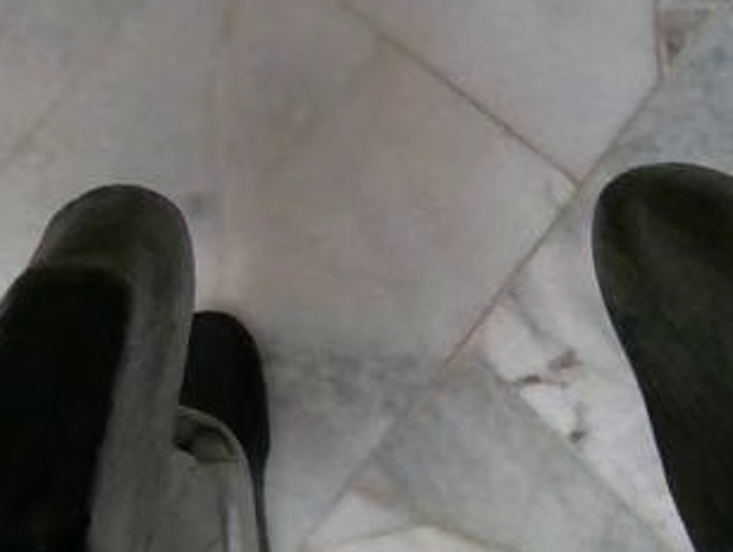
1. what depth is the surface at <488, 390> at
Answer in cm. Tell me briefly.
Somewhere near 66.0 centimetres.
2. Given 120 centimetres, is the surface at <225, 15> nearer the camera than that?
Yes.
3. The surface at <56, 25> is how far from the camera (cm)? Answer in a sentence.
The surface at <56, 25> sits about 62.4 centimetres away.
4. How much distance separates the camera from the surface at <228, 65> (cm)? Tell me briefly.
Maybe 63.6 centimetres.
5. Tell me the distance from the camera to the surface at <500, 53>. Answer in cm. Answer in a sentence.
It's roughly 65.7 centimetres from the lens.
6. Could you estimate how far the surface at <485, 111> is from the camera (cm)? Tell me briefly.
Roughly 65.6 centimetres from the viewpoint.
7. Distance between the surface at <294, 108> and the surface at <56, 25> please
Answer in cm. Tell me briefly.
Estimated: 17.3 centimetres.
